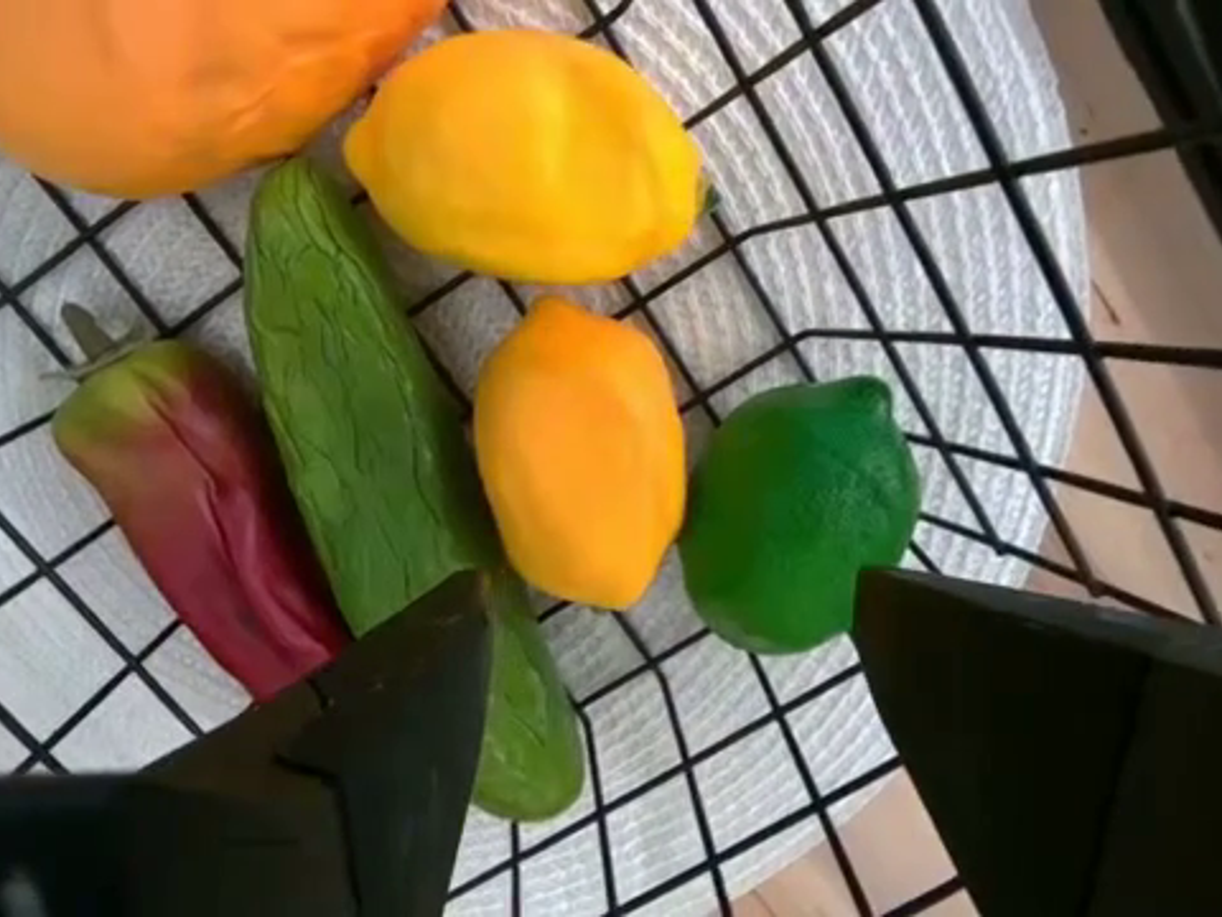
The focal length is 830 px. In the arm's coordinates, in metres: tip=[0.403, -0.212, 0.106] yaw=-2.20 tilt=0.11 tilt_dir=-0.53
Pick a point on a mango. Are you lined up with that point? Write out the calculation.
Mango: at (154, 75)
Spot straight below the gripper: (656, 474)
Gap right in the picture: about -0.090 m
Gap up in the picture: about 0.076 m
Picture right, in the arm's axes = (cos(yaw), sin(yaw)) = (cos(-2.20), sin(-2.20)) = (-0.589, -0.808)
Picture up, in the arm's axes = (-sin(yaw), cos(yaw)) = (0.808, -0.589)
Move = gap right * picture right + gap up * picture up = -0.090 * (-0.589, -0.808) + 0.076 * (0.808, -0.589) = (0.114, 0.028) m
New position = tip + move = (0.403, -0.212) + (0.114, 0.028) = (0.517, -0.184) m
Distance to move = sqrt(0.114^2 + 0.028^2) = 0.117 m
Lined up (within 0.02 m)? 0.117 >= 0.02, so no
